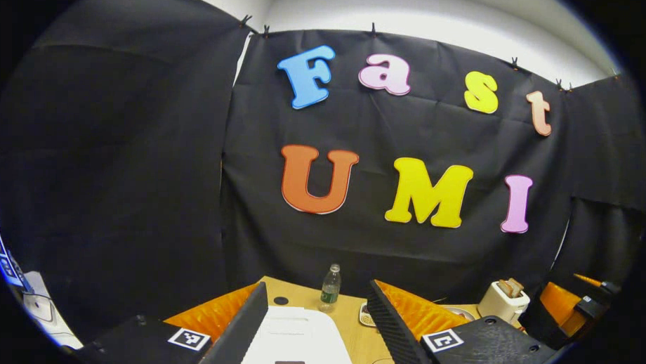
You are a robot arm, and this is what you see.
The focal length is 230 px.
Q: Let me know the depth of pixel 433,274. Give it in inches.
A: Approximately 31.2 inches
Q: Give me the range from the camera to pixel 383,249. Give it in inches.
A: Approximately 33.4 inches
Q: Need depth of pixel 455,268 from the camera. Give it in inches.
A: Approximately 30.3 inches
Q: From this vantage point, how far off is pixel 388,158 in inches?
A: Approximately 33.2 inches
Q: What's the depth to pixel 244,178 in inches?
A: Approximately 35.9 inches
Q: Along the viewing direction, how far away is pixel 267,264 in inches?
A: Approximately 35.9 inches
